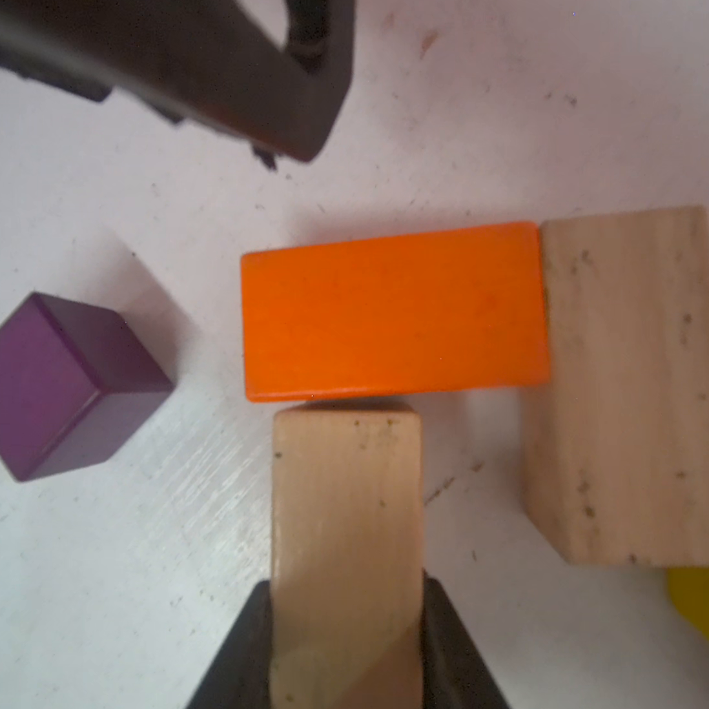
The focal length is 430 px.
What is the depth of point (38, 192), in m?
0.128
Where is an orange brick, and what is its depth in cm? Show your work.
Position in the image: (396, 315)
Opposite edges: (243, 324), (543, 302)
Apparent size = √((543 - 243)² + (324 - 302)²) = 301 px
Actual size ≈ 5.9 cm
Depth = focal length · actual size / apparent size = 430 · 5.9 / 301 = 8.4 cm
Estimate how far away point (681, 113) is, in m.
0.108
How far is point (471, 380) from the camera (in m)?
0.083
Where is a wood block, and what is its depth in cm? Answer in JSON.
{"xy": [628, 490], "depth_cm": 7.9}
